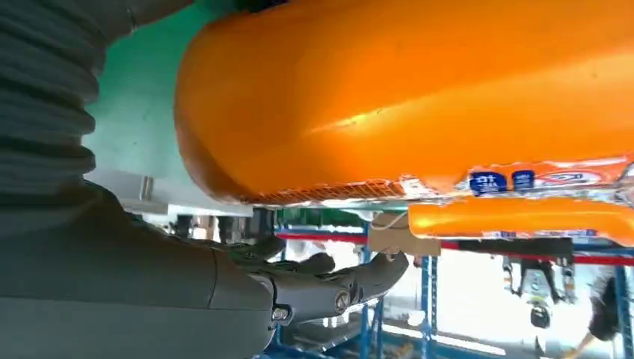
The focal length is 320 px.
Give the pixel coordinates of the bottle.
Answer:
[419,98]

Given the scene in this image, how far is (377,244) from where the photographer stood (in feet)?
3.073

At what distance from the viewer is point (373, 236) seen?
93.9 cm
